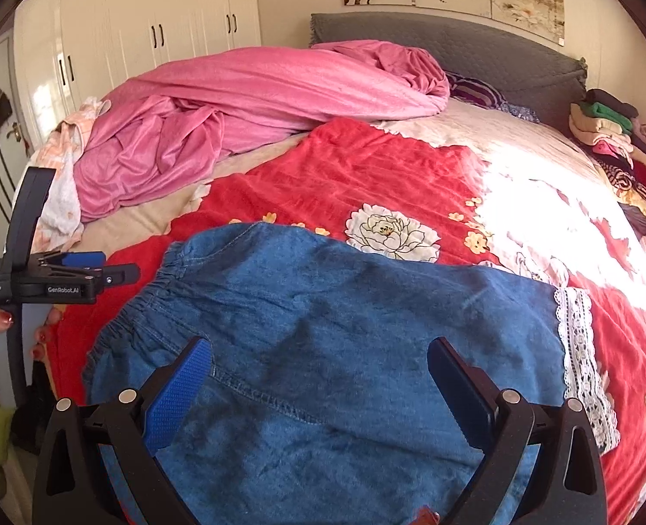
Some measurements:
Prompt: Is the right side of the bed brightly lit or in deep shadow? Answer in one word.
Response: Bright

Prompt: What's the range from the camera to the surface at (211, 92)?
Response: 478 mm

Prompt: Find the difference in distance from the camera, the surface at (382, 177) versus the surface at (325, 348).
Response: 220 mm

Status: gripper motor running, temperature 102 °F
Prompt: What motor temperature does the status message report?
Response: 102 °F

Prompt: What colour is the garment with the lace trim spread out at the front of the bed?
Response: Denim blue

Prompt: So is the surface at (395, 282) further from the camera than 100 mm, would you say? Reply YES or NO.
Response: YES

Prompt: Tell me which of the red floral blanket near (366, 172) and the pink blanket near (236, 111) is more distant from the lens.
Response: the pink blanket

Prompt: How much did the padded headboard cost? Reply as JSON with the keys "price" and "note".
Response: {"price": null, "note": "The price can't be told from the photo."}

